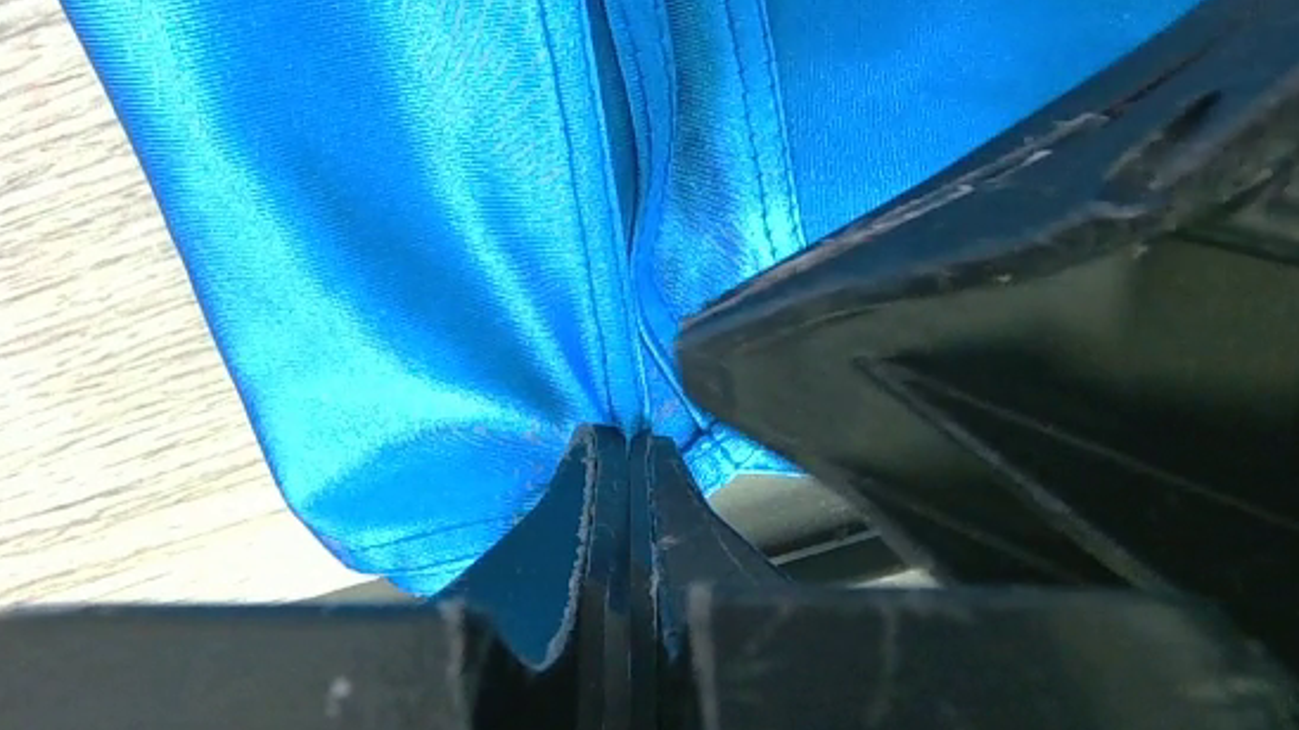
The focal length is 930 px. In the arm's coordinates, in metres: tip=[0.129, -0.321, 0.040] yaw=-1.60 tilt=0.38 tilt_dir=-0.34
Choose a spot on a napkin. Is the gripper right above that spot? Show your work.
Napkin: pixel (456, 124)
Where the gripper would land: (610, 371)
Gap right in the image ≈ -0.022 m
Gap up in the image ≈ 0.050 m
Image right, in the arm's axes = (cos(yaw), sin(yaw)) = (cos(-1.60), sin(-1.60)) = (-0.029, -1.000)
Image up, in the arm's axes = (-sin(yaw), cos(yaw)) = (1.000, -0.029)
Move = gap right × image right + gap up × image up = -0.022 × (-0.029, -1.000) + 0.050 × (1.000, -0.029) = (0.051, 0.021) m
Target = tip + move = (0.129, -0.321) + (0.051, 0.021) = (0.180, -0.300) m
Distance to move = √(0.051² + 0.021²) = 0.055 m
Lined up (within 0.02 m)? 0.055 ≥ 0.02, so no
